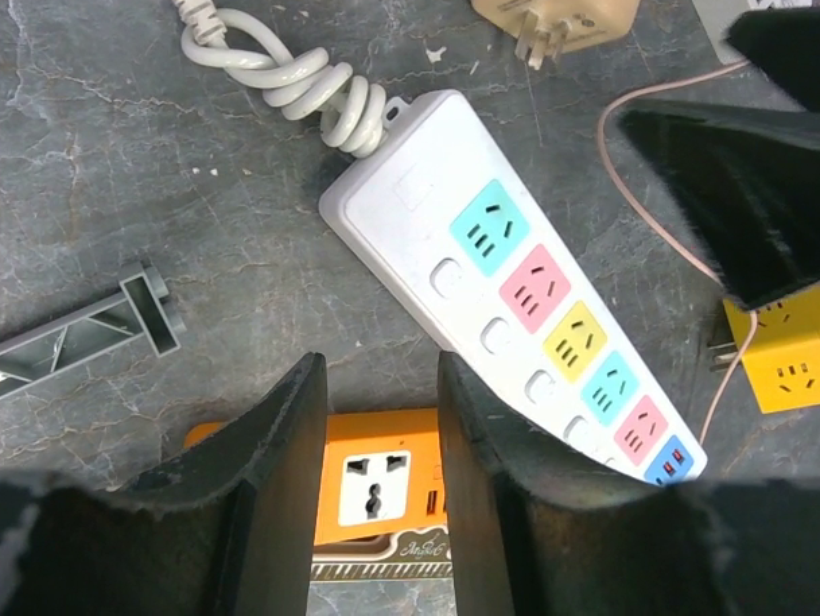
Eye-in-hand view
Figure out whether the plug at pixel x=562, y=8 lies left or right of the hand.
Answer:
right
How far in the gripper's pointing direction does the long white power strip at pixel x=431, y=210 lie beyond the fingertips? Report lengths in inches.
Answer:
4 in
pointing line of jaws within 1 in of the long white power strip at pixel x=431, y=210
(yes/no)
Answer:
no
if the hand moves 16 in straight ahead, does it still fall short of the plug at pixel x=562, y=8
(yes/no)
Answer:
no
